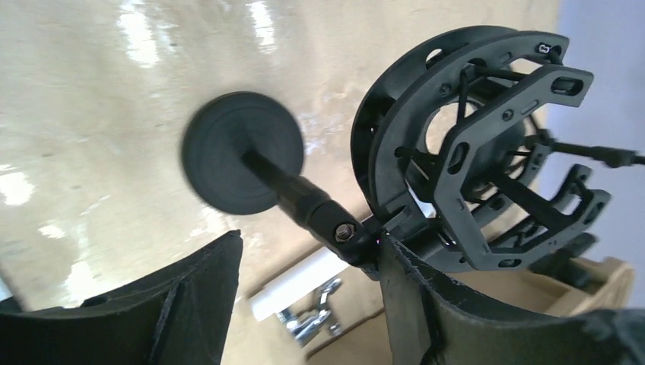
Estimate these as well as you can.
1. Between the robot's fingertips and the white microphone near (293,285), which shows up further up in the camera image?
the robot's fingertips
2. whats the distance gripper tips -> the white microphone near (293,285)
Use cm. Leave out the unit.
20.8
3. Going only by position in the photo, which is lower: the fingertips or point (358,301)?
point (358,301)
